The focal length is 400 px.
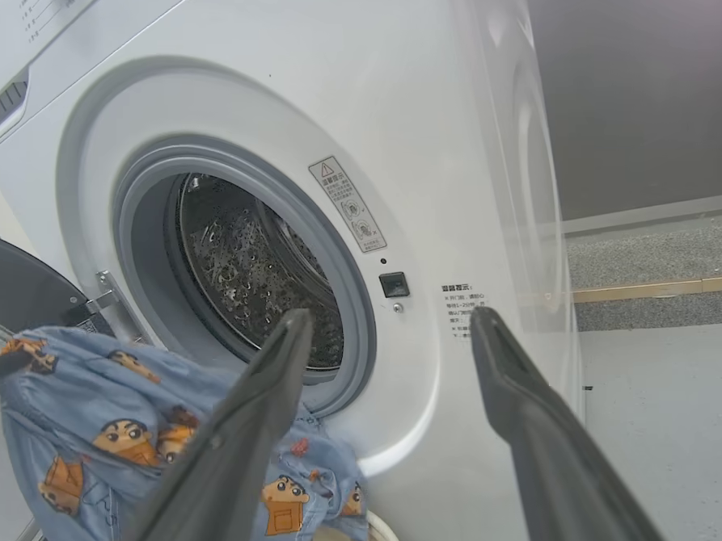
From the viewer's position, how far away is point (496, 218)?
258 millimetres

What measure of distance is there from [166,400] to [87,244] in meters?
0.30

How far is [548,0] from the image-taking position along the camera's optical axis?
887 mm

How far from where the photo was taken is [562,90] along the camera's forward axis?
960mm

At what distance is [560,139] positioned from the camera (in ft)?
3.31

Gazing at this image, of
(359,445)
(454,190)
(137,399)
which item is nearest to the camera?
(454,190)

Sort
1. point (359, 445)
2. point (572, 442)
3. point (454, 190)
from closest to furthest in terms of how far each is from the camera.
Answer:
point (572, 442) < point (454, 190) < point (359, 445)

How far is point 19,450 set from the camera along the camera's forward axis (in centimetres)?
28.1

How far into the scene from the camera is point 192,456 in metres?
0.07

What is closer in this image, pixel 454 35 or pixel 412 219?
pixel 454 35

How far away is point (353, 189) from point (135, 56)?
21.8cm

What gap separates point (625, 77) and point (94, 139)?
108.3 cm

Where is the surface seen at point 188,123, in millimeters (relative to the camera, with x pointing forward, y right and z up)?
(360, -154, 132)

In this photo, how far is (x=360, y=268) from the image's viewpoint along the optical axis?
35.0 cm

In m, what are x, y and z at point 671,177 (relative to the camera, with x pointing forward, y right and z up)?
(0.948, 0.798, 0.241)

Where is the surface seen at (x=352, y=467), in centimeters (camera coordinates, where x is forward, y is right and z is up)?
(44.0, -0.9, -21.5)

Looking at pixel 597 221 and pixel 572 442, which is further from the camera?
pixel 597 221

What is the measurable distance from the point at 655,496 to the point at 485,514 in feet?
1.14

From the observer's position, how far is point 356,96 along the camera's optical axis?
0.26 metres

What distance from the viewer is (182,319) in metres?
0.55

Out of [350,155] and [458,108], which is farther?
[350,155]

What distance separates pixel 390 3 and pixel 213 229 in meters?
0.50

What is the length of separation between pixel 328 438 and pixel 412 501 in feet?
0.38
